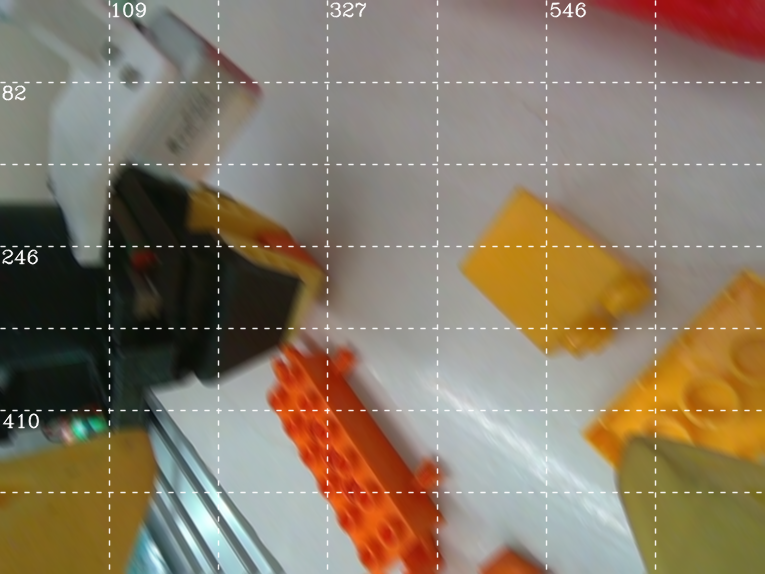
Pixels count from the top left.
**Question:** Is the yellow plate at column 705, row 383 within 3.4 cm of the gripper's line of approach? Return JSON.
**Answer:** {"value": false}

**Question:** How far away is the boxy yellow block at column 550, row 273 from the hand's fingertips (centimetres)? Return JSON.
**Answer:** {"value_cm": 7.0}

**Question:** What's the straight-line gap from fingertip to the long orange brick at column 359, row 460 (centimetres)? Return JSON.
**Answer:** {"value_cm": 10.8}

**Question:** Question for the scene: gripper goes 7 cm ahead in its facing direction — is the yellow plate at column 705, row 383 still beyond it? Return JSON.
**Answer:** {"value": false}

